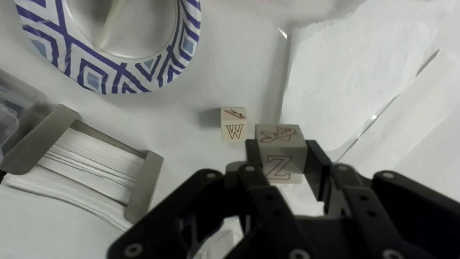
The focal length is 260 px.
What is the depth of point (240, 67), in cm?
29.3
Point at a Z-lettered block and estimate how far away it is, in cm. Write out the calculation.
Position in the image: (280, 139)
Opposite edges: (281, 124), (281, 183)
Size in the image = 183 - 124 = 59 px
Actual size ≈ 3.9 cm
Depth = focal length × actual size / size in the image = 260 × 3.9 / 59 = 17.2 cm
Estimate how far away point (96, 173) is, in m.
0.292
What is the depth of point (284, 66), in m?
0.295
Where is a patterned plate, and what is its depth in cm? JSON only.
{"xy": [106, 76], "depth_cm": 26.2}
